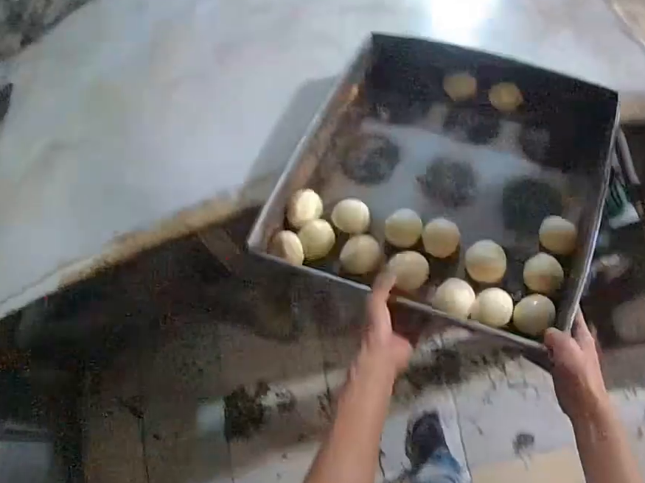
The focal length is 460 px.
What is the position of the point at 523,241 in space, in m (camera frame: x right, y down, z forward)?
(0.265, -0.004, 0.560)

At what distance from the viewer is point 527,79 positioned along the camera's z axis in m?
0.615

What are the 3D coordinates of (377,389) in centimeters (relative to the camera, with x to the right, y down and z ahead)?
(5.6, 16.1, 47.3)

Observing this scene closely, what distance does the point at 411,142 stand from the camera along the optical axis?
2.229ft

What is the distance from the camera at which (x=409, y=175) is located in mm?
658

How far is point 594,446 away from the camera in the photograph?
35.1 centimetres

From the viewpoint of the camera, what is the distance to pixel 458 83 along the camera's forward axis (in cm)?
66.4

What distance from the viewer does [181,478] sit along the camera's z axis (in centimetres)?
151.3

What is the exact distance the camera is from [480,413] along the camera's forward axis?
1284mm

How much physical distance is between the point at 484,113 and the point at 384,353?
0.399 m

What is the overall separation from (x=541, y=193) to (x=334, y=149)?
1.078 feet

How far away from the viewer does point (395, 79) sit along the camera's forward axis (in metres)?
0.703

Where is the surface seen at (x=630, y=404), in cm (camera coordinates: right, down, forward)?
(96.0, 51.6, 112.9)

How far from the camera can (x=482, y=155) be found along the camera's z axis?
63.1cm
